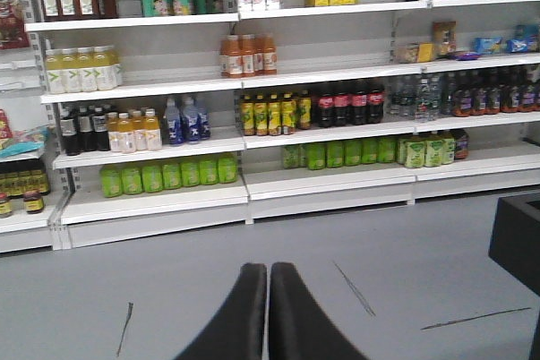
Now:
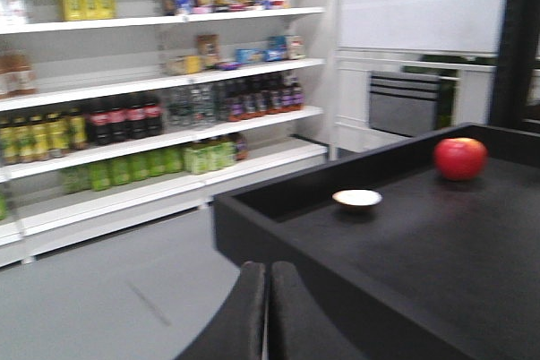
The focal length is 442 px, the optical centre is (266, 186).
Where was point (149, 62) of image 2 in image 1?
[379, 49]
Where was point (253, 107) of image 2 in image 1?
[486, 103]
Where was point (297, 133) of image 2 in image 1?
[531, 138]
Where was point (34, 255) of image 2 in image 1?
[254, 218]
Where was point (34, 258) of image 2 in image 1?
[253, 221]
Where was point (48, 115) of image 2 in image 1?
[283, 95]
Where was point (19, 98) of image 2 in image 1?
[262, 77]
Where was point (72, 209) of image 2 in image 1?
[289, 183]
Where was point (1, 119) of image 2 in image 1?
[245, 95]
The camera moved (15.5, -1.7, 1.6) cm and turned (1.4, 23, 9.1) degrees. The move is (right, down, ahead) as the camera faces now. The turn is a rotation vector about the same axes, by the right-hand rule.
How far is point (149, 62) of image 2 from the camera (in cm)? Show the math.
Match in image 1: (379, 49)
Lens distortion: small
With the camera's turn undone = (379, 49) rotated by (-1.4, -23, -9.1) degrees = (177, 60)
Disparity in x = 177 − 149 = 28 px
Pixels from centre = 177 − 266 = -89 px
Depth = (focal length × move right − pixels from centre × move ahead) / disparity = (442 × 15.5 − (-89) × 1.6) / 28 = (6851 − (-142.4)) / 28 = 6993.4 / 28 = 249.8 cm
